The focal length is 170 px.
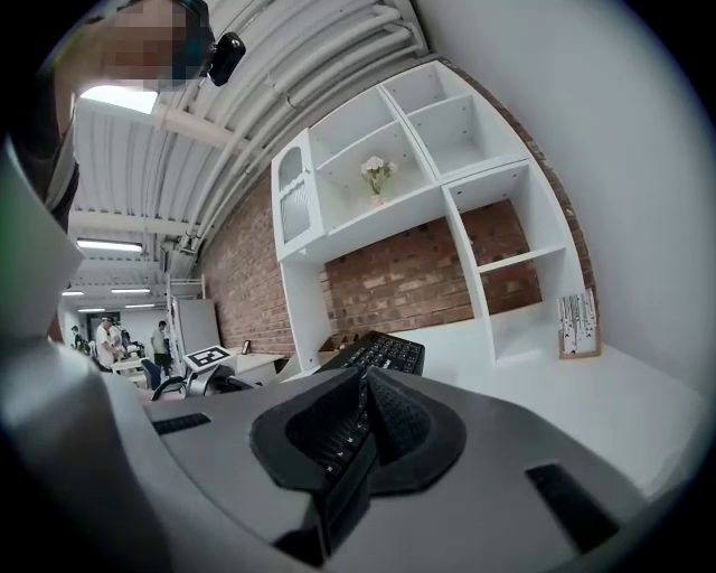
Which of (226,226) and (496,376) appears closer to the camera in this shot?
(496,376)

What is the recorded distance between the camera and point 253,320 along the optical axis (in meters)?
1.488

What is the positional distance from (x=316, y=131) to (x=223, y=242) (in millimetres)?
2067

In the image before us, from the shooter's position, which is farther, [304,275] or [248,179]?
[248,179]

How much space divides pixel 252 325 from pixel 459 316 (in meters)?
1.747

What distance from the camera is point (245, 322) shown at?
1.581 metres

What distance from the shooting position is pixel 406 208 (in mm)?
531

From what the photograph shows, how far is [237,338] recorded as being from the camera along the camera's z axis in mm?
1712

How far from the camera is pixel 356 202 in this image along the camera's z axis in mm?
821

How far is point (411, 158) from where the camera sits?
66.6 cm

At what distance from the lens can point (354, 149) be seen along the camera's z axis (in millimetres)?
577

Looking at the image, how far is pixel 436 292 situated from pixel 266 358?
1.326m

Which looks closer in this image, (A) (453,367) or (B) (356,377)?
(B) (356,377)

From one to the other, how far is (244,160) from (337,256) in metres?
1.482

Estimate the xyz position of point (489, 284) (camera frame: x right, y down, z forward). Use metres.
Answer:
(0.545, -0.002, 0.614)

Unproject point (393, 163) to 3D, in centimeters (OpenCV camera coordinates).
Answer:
(13.5, -49.6, 59.9)

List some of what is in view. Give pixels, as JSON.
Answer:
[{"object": "keyboard", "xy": [380, 353]}]

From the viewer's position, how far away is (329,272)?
1011mm
